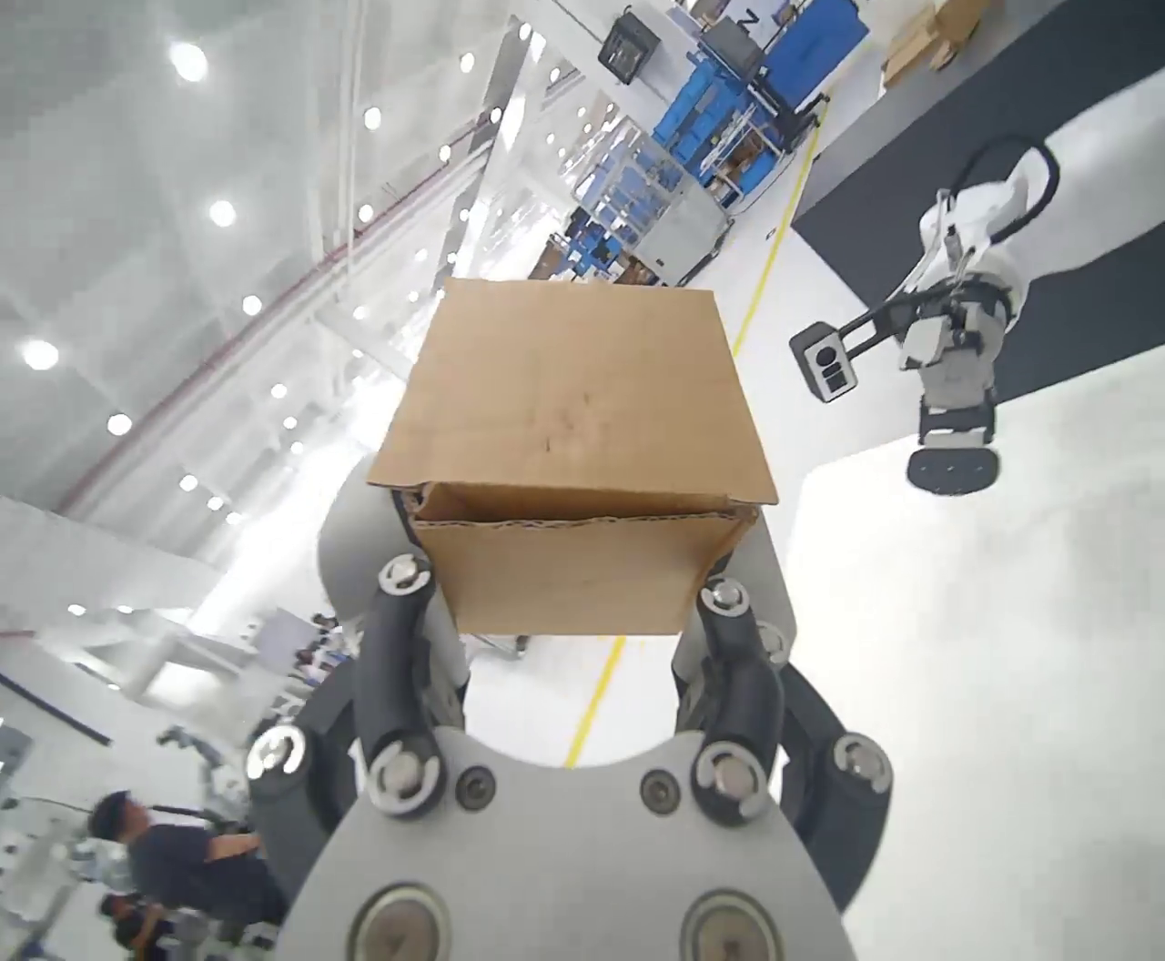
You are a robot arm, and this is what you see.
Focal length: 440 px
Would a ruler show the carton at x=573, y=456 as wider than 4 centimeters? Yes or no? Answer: Yes.
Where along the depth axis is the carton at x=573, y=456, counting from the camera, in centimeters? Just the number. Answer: 9.4
